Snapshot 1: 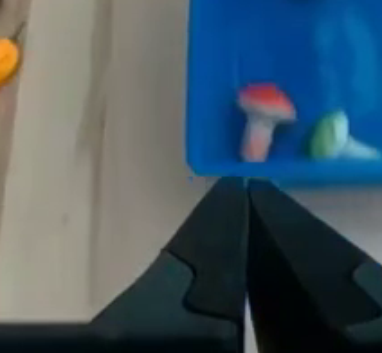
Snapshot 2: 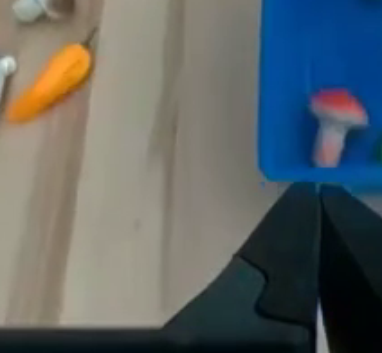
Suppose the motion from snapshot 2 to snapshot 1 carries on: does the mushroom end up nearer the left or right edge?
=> left
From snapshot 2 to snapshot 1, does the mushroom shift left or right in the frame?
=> left
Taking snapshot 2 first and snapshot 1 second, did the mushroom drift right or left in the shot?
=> left
